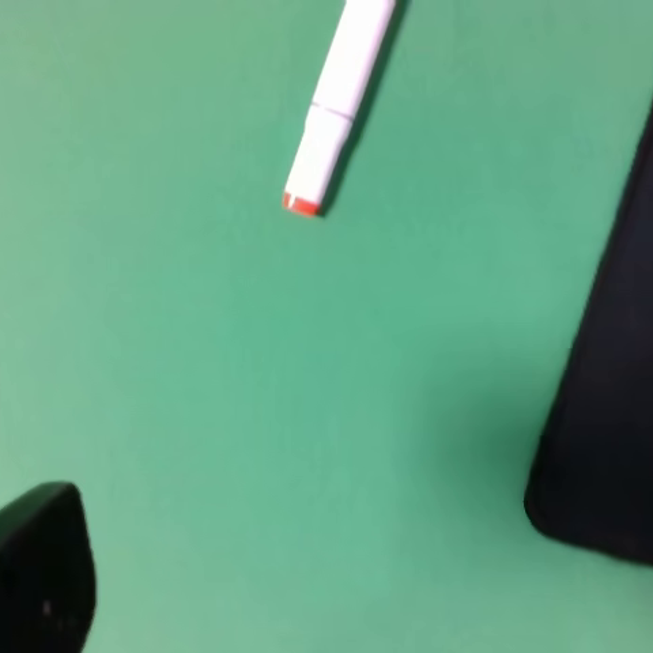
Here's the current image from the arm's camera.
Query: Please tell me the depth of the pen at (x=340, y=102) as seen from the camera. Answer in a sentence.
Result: The pen at (x=340, y=102) sits about 0.282 meters away.
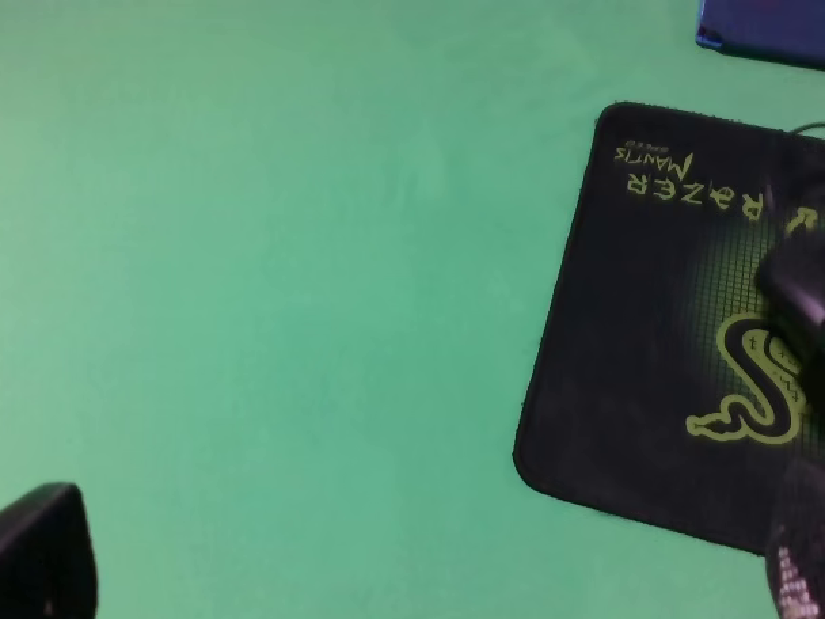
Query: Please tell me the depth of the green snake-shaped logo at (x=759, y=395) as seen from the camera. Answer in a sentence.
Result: The green snake-shaped logo at (x=759, y=395) sits about 0.383 meters away.
